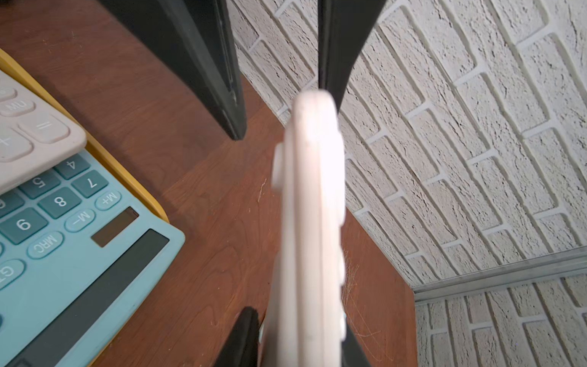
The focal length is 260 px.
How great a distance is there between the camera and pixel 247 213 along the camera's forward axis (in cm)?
40.1

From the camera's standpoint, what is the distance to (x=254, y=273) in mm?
364

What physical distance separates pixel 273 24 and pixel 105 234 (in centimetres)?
47.6

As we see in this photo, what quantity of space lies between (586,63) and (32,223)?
715mm

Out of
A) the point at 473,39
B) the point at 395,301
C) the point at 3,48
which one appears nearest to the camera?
the point at 3,48

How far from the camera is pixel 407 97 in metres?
0.517

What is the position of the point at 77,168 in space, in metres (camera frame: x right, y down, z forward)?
(-0.155, -0.010, 0.183)

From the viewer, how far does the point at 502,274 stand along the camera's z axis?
517 millimetres

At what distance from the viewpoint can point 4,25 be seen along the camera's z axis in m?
0.262

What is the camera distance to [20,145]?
0.147m

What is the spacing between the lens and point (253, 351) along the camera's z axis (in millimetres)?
73

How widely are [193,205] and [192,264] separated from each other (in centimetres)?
7.1

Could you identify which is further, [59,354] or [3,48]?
[3,48]

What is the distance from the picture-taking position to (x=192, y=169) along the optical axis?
1.182 feet

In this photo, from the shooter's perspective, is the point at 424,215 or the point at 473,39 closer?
the point at 473,39

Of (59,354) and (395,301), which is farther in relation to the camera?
(395,301)

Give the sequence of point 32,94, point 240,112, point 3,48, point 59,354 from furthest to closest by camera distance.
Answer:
point 3,48 → point 32,94 → point 59,354 → point 240,112

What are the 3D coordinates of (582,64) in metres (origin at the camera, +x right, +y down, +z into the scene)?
(0.472, -0.182, 0.416)

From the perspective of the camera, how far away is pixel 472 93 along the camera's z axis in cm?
48.3

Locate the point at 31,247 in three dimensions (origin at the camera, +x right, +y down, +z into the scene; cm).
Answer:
(-15.3, 3.5, 14.9)

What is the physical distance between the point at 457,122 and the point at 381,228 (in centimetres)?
29.6

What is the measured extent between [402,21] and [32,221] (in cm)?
54.4

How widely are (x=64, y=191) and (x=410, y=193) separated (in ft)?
2.039
